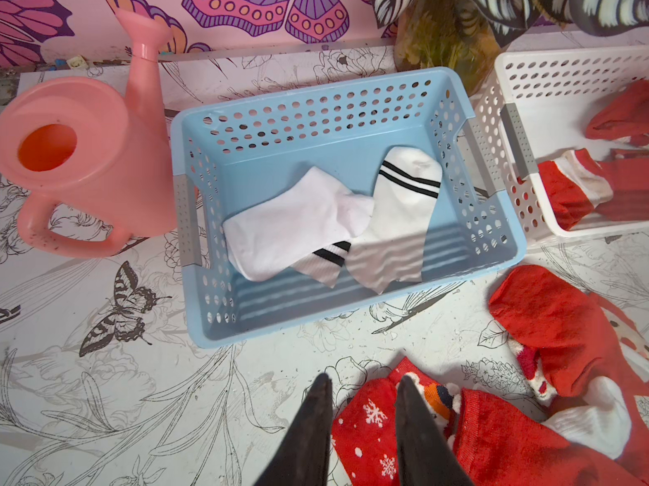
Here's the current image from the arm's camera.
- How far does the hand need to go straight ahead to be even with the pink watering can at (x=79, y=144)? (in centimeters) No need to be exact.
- 15 centimeters
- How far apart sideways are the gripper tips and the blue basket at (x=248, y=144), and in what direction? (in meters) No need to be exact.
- 0.14 meters left
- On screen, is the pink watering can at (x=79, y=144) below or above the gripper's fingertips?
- above
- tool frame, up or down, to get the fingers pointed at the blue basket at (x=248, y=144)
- up
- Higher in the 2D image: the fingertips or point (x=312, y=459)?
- the fingertips
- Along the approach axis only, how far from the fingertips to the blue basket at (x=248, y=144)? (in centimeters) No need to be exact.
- 27 centimeters
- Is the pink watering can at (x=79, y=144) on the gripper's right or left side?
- left
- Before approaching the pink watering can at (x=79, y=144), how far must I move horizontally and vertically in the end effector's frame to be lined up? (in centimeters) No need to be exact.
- 22 centimeters left / 5 centimeters up
